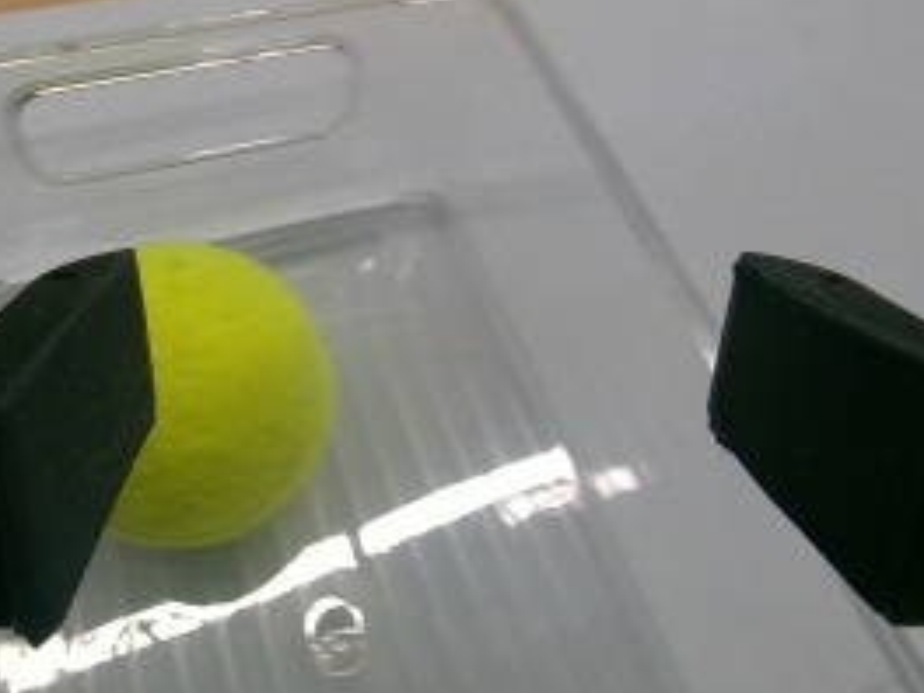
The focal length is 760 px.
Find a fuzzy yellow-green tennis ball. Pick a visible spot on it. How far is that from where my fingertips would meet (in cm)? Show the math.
Where the fingertips would meet: at (418, 331), depth ≈ 10.8 cm
Fuzzy yellow-green tennis ball: at (243, 372), depth ≈ 14.3 cm
Ahead = object depth - fingertip depth = 14.3 - 10.8 = 3.5 cm
Right of the fingertips ≈ -3.1 cm
Down from the fingertips ≈ 0.6 cm
Total distance = sqrt(ahead^2 + right^2 + down^2) = sqrt(3.5^2 + (-3.1)^2 + 0.6^2) = 4.7 cm
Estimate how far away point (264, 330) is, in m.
0.147
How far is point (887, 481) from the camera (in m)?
0.077
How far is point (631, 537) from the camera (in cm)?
20.1
